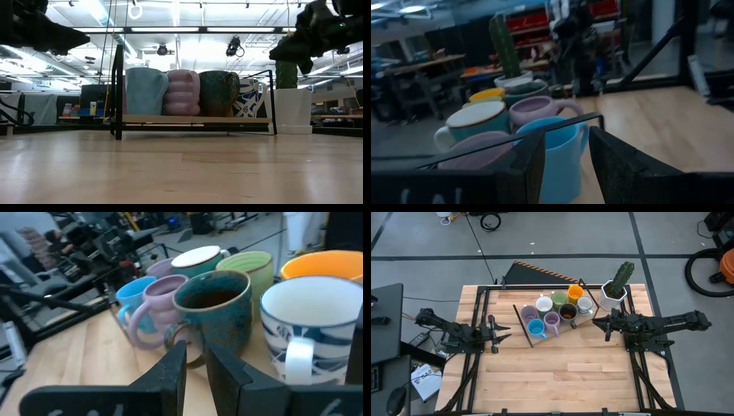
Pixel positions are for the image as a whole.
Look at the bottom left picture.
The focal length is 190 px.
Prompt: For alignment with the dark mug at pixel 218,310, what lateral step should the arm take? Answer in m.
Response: Right 0.031 meters.

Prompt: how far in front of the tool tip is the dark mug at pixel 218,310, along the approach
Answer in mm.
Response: 97 millimeters.

